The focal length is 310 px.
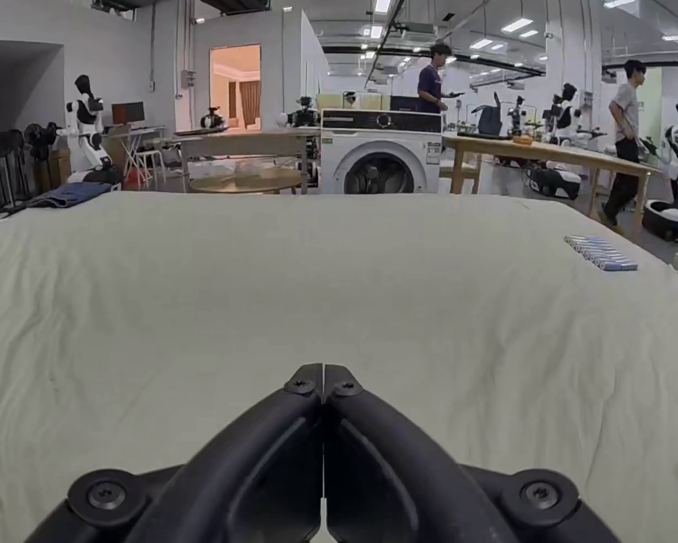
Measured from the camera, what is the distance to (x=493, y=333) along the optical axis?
373 mm

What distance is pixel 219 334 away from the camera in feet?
1.203

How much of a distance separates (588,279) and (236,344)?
60.9 cm

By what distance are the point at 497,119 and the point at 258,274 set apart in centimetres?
196.8

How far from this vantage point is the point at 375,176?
1.480m

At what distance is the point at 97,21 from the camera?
289.1cm

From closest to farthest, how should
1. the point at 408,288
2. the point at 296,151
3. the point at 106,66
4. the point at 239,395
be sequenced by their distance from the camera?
the point at 239,395
the point at 408,288
the point at 296,151
the point at 106,66

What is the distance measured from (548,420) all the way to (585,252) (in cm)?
51.4

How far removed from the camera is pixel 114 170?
2937 millimetres

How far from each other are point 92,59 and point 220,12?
2760 millimetres

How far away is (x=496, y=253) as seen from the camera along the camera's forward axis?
584 millimetres

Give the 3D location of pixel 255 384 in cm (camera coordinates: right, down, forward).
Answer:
(-8.4, 11.8, 30.4)

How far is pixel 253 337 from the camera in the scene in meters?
0.367

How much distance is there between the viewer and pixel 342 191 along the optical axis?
4.872 ft

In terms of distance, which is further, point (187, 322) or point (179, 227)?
point (179, 227)

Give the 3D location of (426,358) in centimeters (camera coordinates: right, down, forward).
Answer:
(9.9, 10.0, 34.3)

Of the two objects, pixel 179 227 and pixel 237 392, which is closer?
pixel 237 392

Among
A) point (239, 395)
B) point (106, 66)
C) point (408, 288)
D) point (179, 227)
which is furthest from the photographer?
point (106, 66)

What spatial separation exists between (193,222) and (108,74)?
5509mm

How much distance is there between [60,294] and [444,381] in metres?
0.588

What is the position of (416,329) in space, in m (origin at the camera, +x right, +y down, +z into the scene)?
(0.097, 0.074, 0.388)

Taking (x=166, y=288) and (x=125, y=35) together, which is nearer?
(x=166, y=288)

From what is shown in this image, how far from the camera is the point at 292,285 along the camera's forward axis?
475 mm
